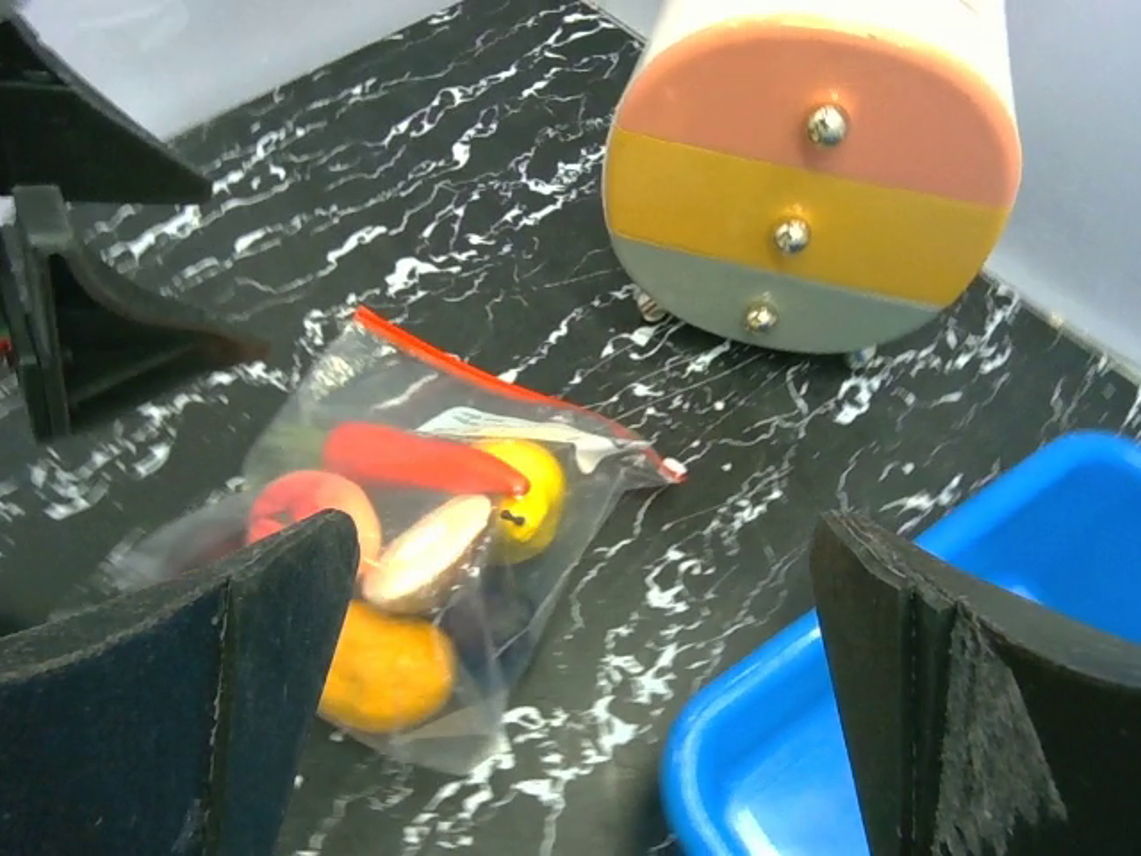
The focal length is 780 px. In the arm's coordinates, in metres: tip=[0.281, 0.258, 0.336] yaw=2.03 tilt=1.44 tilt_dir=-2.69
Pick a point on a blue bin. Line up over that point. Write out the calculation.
Blue bin: at (1093, 534)
Going straight down, the gripper lands at: (591, 780)
Error right in the image ~ 0.275 m
Error up in the image ~ 0.109 m
Image right, in the arm's axes = (cos(yaw), sin(yaw)) = (cos(2.03), sin(2.03)) = (-0.443, 0.896)
Image up, in the arm's axes = (-sin(yaw), cos(yaw)) = (-0.896, -0.443)
Move = error right * image right + error up * image up = 0.275 * (-0.443, 0.896) + 0.109 * (-0.896, -0.443) = (-0.219, 0.198) m
Goal = tip + move = (0.281, 0.258) + (-0.219, 0.198) = (0.062, 0.456) m
Length of the move = sqrt((-0.219)**2 + 0.198**2) = 0.295 m
Lined up already (within 0.02 m)? 0.295 >= 0.02, so no
